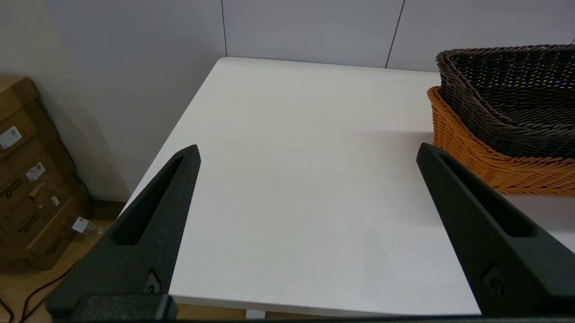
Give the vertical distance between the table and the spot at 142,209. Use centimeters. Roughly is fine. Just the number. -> 22
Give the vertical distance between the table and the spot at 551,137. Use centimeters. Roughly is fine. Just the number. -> 12
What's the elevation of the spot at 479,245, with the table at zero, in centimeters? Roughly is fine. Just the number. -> 22
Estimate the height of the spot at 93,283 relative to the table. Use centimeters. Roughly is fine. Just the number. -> 22
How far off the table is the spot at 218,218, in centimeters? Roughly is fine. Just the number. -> 0
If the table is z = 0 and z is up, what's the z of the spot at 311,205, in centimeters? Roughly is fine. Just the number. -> 0
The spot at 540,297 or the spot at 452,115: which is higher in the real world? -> spot at 540,297
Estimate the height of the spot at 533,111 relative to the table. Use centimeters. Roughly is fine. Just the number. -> 5
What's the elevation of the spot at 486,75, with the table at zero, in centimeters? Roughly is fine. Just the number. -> 10
